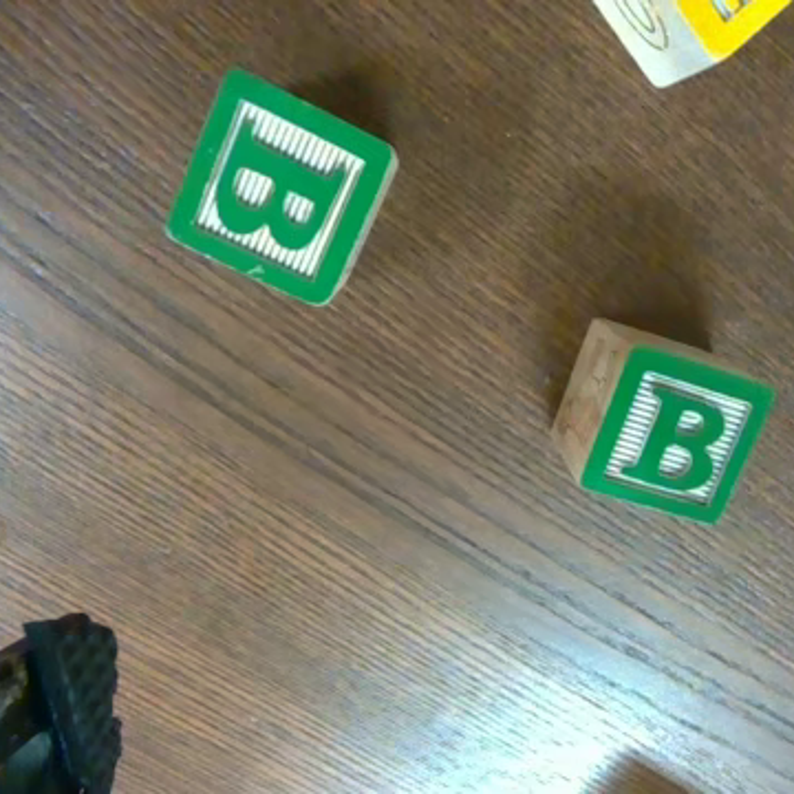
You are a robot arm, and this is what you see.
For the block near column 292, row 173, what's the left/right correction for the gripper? left 2.9 centimeters
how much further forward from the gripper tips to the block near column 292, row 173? about 5.4 centimeters
